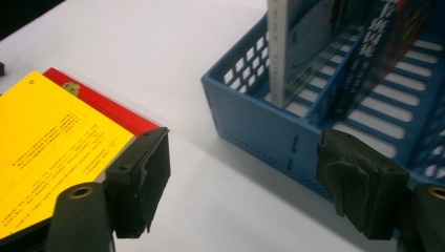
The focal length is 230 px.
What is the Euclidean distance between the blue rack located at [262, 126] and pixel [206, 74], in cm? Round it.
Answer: 6 centimetres.
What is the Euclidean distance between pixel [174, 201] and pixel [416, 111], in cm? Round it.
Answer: 26 centimetres.
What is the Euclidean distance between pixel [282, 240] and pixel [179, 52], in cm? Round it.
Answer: 28 centimetres.
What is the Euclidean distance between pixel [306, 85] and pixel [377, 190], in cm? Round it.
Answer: 22 centimetres.
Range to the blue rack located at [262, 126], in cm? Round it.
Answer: 17 centimetres.
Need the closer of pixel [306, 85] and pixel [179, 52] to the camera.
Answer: Pixel [306, 85].
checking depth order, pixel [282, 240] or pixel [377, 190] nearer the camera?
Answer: Pixel [377, 190].
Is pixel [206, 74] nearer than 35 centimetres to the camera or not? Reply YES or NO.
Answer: YES.
